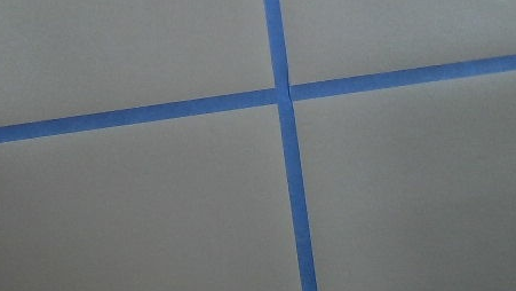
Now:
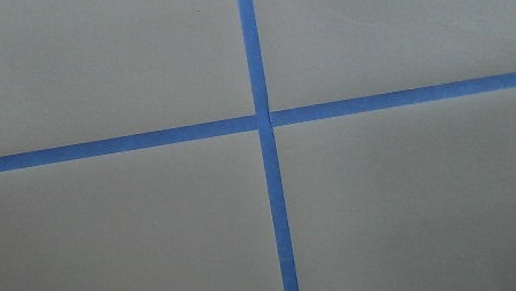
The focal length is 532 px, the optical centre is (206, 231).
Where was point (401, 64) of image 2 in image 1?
[428, 39]
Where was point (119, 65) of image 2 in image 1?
[133, 32]
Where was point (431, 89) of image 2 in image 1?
[459, 66]
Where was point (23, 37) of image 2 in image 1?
[32, 0]
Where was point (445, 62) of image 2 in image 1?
[474, 37]
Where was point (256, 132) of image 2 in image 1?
[275, 106]
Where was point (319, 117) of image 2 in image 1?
[341, 92]
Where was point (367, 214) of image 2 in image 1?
[388, 195]
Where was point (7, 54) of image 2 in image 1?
[15, 17]
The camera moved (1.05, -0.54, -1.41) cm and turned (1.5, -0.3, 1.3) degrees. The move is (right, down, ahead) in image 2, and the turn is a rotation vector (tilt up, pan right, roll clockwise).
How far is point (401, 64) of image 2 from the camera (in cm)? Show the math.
In image 1: (428, 39)
Lens distortion: small
With the camera's turn undone = (428, 39) rotated by (-1.5, 0.3, -1.3) degrees = (425, 49)
Shift in x = 425 - 401 = 24 px
Pixels from centre = 425 - 206 = 219 px
Depth = (focal length × move right - pixels from centre × move ahead) / shift = (532 × 1.05 - 219 × (-1.41)) / 24 = (558.6 - (-308.79)) / 24 = 867.39 / 24 = 36.1 cm
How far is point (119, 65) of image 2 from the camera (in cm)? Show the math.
In image 1: (133, 32)
Lens distortion: small
With the camera's turn undone = (133, 32) rotated by (-1.5, 0.3, -1.3) degrees = (132, 50)
Shift in y = 50 - 65 = -15 px
Pixels from centre = 50 - 231 = -181 px
Depth = (focal length × move down - pixels from centre × move ahead) / shift = (532 × (-0.54) - (-181) × (-1.41)) / (-15) = (-287.28 - 255.21) / (-15) = -542.49 / (-15) = 36.2 cm
